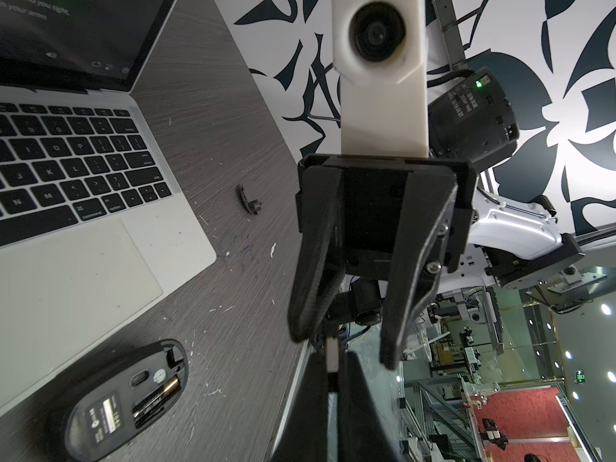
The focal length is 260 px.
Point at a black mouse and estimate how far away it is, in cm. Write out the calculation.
Pixel: (127, 396)
Edge pixels: (100, 370), (141, 432)
Size in pixels = √((141 − 100)² + (432 − 370)²) = 74 px
Actual size ≈ 5.7 cm
Depth = focal length × actual size / size in pixels = 260 × 5.7 / 74 = 20.0 cm
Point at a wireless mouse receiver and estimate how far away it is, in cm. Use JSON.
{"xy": [332, 353], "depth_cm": 9.0}
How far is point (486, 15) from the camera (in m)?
0.55
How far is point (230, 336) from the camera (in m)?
0.34
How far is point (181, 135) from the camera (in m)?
0.37
